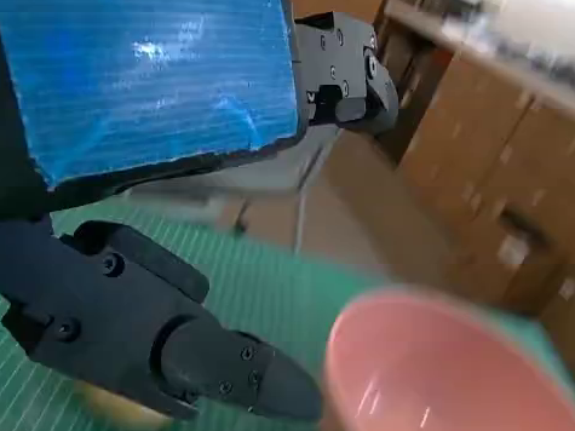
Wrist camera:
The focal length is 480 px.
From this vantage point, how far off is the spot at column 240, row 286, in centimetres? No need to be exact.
47cm
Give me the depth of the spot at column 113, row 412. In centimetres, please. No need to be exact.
30cm
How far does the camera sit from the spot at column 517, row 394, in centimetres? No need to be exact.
36cm
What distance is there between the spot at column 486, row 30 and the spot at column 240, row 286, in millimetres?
2762mm
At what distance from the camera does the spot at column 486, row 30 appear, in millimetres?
2694mm
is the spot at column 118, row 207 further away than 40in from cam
No
